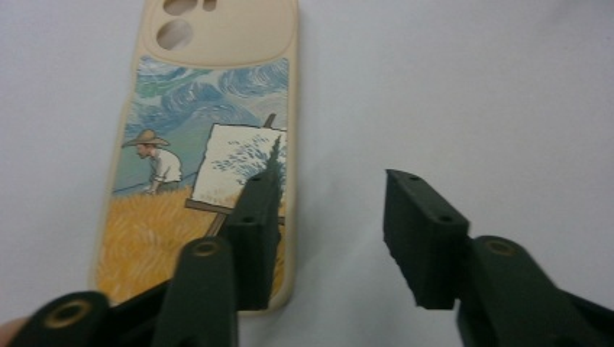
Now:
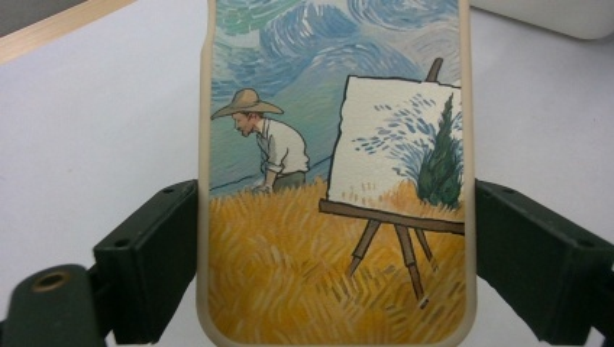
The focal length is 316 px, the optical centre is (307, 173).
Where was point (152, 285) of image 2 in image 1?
on the gripper
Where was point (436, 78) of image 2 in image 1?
moved
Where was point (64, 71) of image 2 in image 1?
out of view
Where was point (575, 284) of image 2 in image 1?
on the gripper
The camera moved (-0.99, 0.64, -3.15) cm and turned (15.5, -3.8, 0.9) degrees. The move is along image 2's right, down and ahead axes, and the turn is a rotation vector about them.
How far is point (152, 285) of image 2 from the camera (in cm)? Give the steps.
Match in image 1: it moves with the camera, so can't triangulate
Depth ≈ 6.3 cm
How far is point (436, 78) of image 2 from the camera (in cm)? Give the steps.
Match in image 1: it moved, so can't triangulate
Depth ≈ 8.3 cm
